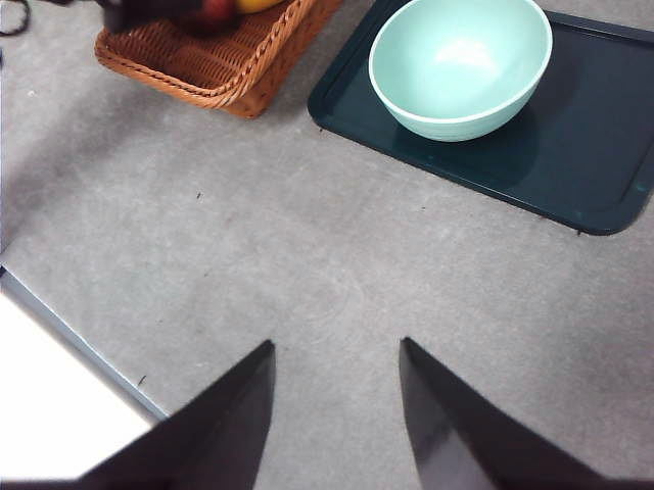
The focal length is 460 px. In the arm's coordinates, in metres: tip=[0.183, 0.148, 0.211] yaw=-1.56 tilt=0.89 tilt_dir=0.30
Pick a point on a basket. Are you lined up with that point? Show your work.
Basket: pixel (155, 56)
Where the gripper would land if lowered straight down: (435, 425)
Offset right in the image ≈ -0.239 m
Offset up in the image ≈ 0.348 m
Image right, in the arm's axes = (cos(yaw), sin(yaw)) = (cos(-1.56), sin(-1.56)) = (0.011, -1.000)
Image up, in the arm's axes = (-sin(yaw), cos(yaw)) = (1.000, 0.011)
Move = offset right * image right + offset up * image up = -0.239 * (0.011, -1.000) + 0.348 * (1.000, 0.011) = (0.345, 0.243) m
New position = tip + move = (0.183, 0.148) + (0.345, 0.243) = (0.528, 0.391) m
Distance to move = sqrt(0.345^2 + 0.243^2) = 0.422 m
Lined up (within 0.02 m)? 0.422 >= 0.02, so no
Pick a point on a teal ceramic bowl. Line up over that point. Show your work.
Teal ceramic bowl: pixel (457, 65)
Where the gripper would land if lowered straight down: (435, 425)
Offset right in the image ≈ 0.044 m
Offset up in the image ≈ 0.266 m
Image right, in the arm's axes = (cos(yaw), sin(yaw)) = (cos(-1.56), sin(-1.56)) = (0.011, -1.000)
Image up, in the arm's axes = (-sin(yaw), cos(yaw)) = (1.000, 0.011)
Move = offset right * image right + offset up * image up = 0.044 * (0.011, -1.000) + 0.266 * (1.000, 0.011) = (0.266, -0.041) m
New position = tip + move = (0.183, 0.148) + (0.266, -0.041) = (0.449, 0.107) m
Distance to move = sqrt(0.266^2 + (-0.041)^2) = 0.269 m
Lined up before the move (within 0.02 m)? 0.269 >= 0.02, so no
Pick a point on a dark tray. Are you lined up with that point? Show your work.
Dark tray: pixel (573, 158)
Where the gripper would land if lowered straight down: (435, 425)
Offset right in the image ≈ 0.111 m
Offset up in the image ≈ 0.170 m
Image right, in the arm's axes = (cos(yaw), sin(yaw)) = (cos(-1.56), sin(-1.56)) = (0.011, -1.000)
Image up, in the arm's axes = (-sin(yaw), cos(yaw)) = (1.000, 0.011)
Move = offset right * image right + offset up * image up = 0.111 * (0.011, -1.000) + 0.170 * (1.000, 0.011) = (0.171, -0.109) m
New position = tip + move = (0.183, 0.148) + (0.171, -0.109) = (0.354, 0.039) m
Distance to move = sqrt(0.171^2 + (-0.109)^2) = 0.203 m
Lined up (within 0.02 m)? 0.203 >= 0.02, so no
